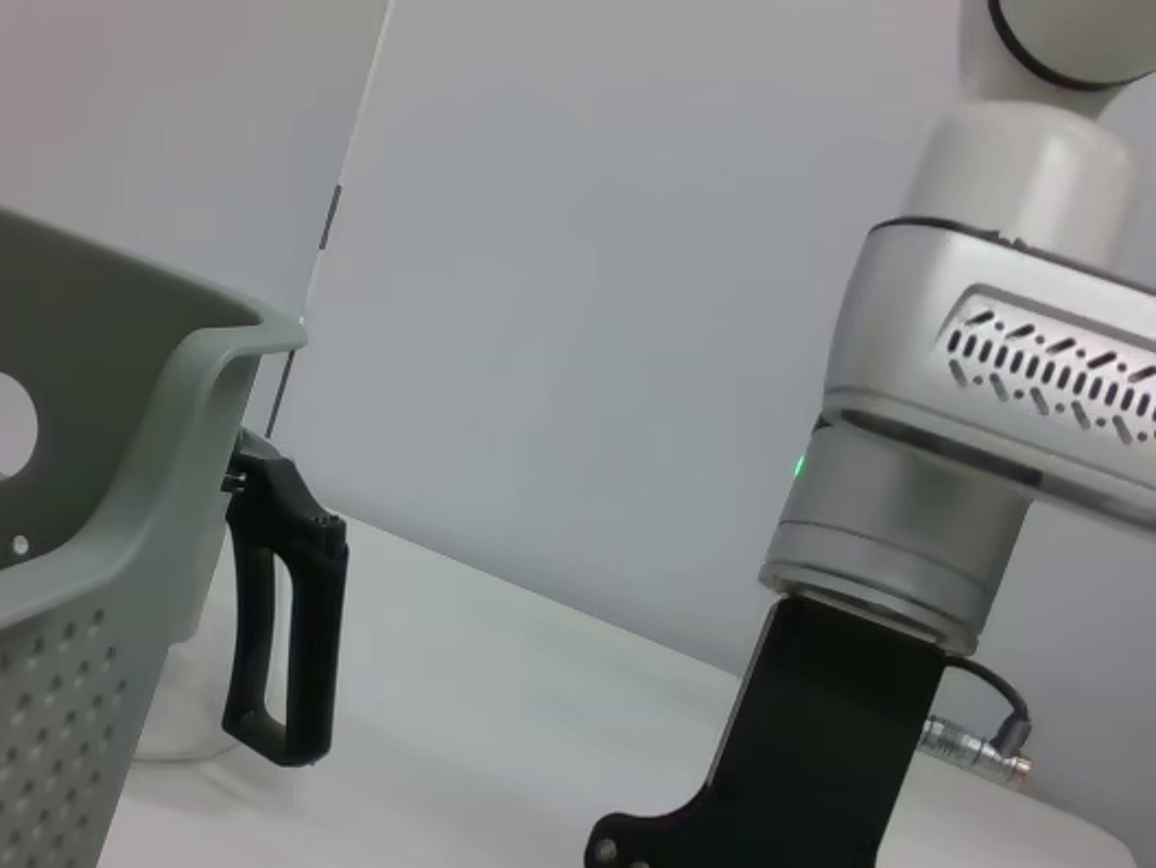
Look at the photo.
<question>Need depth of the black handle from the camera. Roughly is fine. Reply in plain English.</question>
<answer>The black handle sits about 18 inches away.</answer>
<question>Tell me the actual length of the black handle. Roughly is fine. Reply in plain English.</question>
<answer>I'd put the black handle at 4 inches.</answer>
